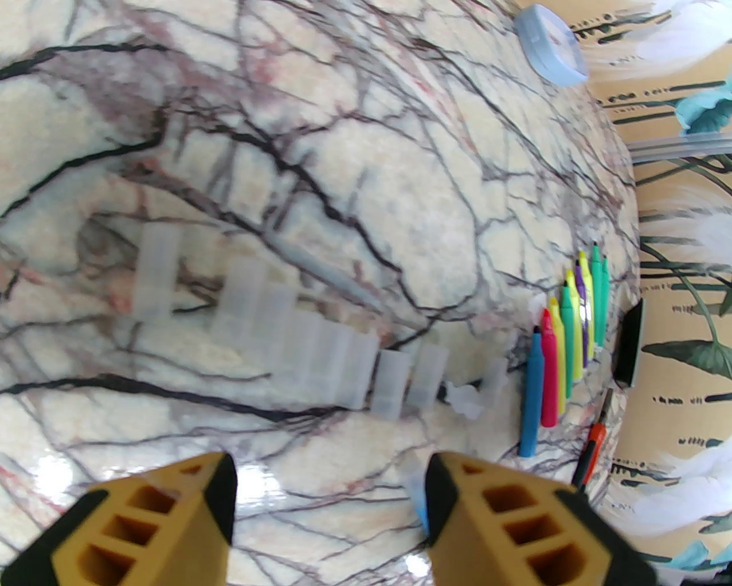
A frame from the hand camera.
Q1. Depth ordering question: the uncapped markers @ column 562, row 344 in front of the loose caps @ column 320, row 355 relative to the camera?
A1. no

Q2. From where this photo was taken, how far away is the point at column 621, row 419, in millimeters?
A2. 588 mm

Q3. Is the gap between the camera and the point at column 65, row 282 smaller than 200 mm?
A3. yes

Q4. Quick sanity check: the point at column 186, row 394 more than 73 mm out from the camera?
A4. yes

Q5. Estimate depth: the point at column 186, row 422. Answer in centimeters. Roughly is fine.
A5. 14 cm

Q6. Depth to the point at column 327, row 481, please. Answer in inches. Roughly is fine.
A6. 7 in

